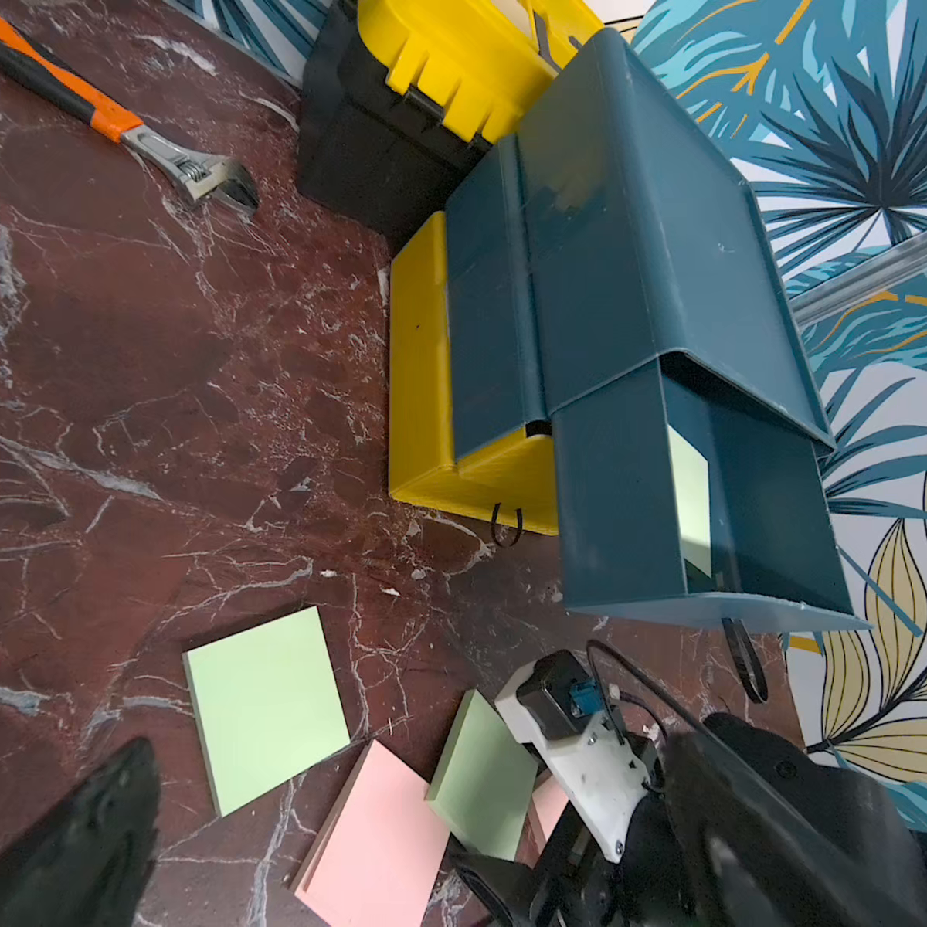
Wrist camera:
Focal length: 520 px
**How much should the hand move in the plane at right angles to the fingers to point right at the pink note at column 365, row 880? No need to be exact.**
1 inch to the left, 9 inches down

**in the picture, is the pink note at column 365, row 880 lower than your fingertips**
yes

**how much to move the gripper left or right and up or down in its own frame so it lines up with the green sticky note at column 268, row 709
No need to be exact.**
3 inches to the left, 6 inches down

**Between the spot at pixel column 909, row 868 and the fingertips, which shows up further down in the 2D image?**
the spot at pixel column 909, row 868

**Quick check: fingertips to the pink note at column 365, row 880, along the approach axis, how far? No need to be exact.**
4 inches

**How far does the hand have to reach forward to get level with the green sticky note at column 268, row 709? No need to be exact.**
5 inches

